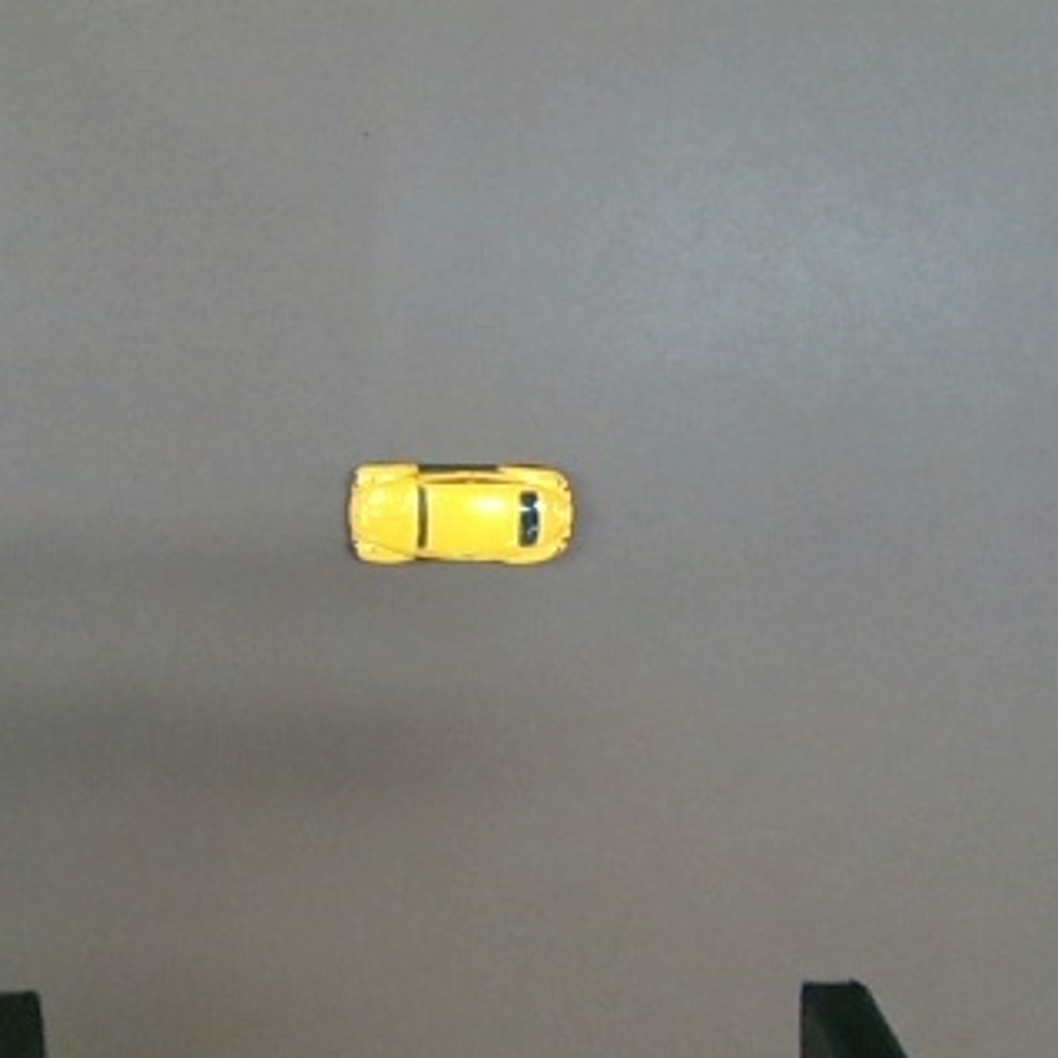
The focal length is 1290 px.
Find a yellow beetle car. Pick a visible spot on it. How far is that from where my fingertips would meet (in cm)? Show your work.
Where the fingertips would meet: at (427, 1006), depth ≈ 16.4 cm
Yellow beetle car: at (412, 509), depth ≈ 58.9 cm
Ahead = object depth − fingertip depth = 58.9 − 16.4 = 42.5 cm
Right of the fingertips ≈ -3.5 cm
Down from the fingertips ≈ -7.4 cm
Straight-line distance = √(ahead² + right² + down²) = √(42.5² + (-3.5)² + (-7.4)²) = 43.3 cm
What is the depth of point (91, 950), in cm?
65.7
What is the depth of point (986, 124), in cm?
59.5
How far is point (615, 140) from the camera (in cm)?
60.1
